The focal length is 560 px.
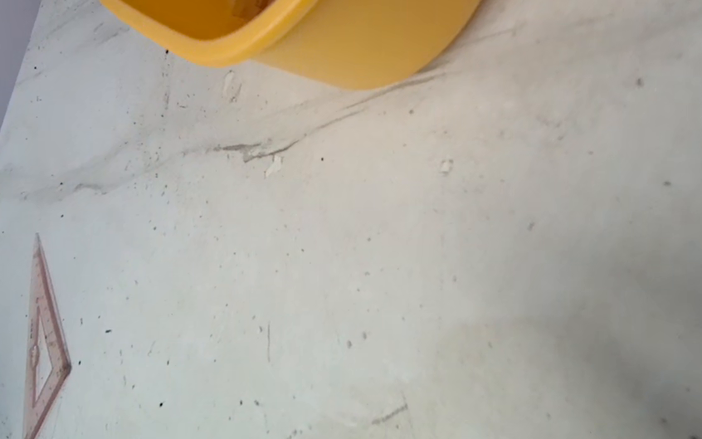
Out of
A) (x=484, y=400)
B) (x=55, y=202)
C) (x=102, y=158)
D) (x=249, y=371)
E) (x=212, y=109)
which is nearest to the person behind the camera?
(x=484, y=400)

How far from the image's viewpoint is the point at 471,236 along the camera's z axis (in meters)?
0.154

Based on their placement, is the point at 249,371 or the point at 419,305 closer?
the point at 419,305

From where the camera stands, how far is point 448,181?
6.33 inches

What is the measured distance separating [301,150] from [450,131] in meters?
0.063

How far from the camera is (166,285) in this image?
251mm

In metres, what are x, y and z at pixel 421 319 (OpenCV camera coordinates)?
(0.018, 0.025, 0.161)

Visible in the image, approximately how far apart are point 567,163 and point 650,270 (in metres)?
0.029

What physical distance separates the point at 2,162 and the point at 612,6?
1.616 feet

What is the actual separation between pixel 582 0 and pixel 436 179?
56 millimetres

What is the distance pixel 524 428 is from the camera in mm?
139

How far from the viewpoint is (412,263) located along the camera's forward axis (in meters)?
0.165

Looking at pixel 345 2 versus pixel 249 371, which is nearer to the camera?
pixel 345 2

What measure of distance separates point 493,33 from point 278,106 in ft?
0.299

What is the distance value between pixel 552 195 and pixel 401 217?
0.146 feet

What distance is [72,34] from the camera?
396 millimetres

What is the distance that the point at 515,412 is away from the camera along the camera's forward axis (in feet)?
0.462

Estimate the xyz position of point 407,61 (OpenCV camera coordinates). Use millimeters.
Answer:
(15, -41, 154)

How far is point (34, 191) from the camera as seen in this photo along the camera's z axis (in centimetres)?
39.5

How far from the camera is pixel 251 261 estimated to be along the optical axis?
214 mm

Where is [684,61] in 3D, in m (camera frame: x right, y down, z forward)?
(0.071, -0.032, 0.126)

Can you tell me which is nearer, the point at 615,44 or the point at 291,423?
the point at 615,44

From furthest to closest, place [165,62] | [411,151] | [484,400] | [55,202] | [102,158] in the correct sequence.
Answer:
[55,202] → [102,158] → [165,62] → [411,151] → [484,400]
